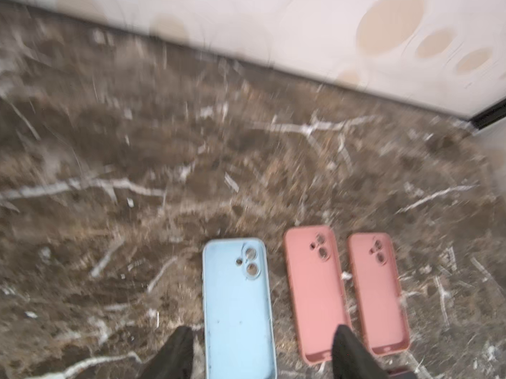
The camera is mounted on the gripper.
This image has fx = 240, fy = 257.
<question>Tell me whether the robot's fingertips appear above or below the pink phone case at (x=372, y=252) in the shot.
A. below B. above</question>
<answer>A</answer>
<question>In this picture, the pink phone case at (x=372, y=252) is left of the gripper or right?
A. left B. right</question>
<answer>B</answer>
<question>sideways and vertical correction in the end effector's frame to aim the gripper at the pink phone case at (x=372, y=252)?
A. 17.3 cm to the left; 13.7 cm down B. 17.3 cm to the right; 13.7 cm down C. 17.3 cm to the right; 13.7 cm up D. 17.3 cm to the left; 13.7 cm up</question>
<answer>B</answer>
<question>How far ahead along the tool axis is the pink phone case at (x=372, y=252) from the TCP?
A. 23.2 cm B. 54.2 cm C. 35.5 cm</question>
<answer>A</answer>
